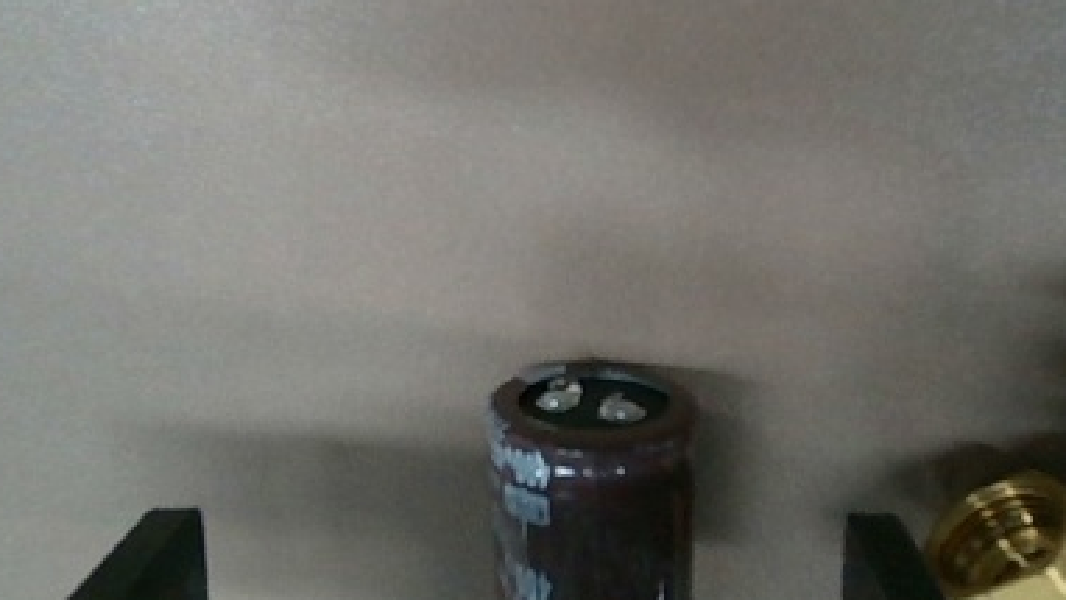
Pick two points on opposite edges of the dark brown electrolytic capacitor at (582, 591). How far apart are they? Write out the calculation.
Physical span ~ 2.7 cm
Endpoints: (495, 591), (690, 591)
Span in pixels = 690 - 495 = 195 px
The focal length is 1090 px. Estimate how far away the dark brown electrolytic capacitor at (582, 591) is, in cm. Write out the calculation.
Depth = focal length * physical span / span in pixels = 1090 * 2.7 / 195 = 15.1 cm
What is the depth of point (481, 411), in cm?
16.9
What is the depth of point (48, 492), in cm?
17.4
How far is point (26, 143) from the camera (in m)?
0.164
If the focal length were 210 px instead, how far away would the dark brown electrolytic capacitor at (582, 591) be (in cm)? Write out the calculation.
Depth = focal length * physical span / span in pixels = 210 * 2.7 / 195 = 2.9 cm
